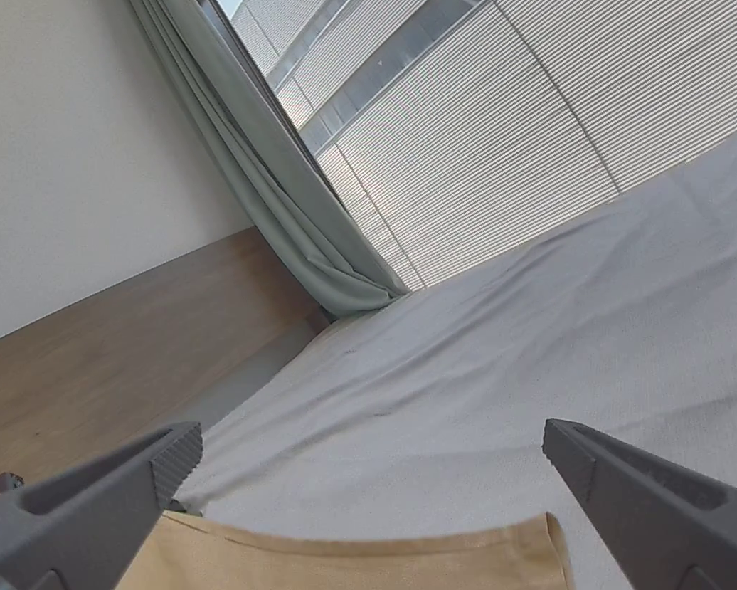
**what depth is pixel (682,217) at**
Approx. 420 millimetres.

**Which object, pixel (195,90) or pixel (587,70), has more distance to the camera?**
Pixel (195,90).

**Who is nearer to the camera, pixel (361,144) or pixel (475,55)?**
Pixel (475,55).

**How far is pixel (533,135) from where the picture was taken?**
Approx. 852 millimetres.

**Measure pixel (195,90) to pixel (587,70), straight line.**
Approx. 1298 millimetres.

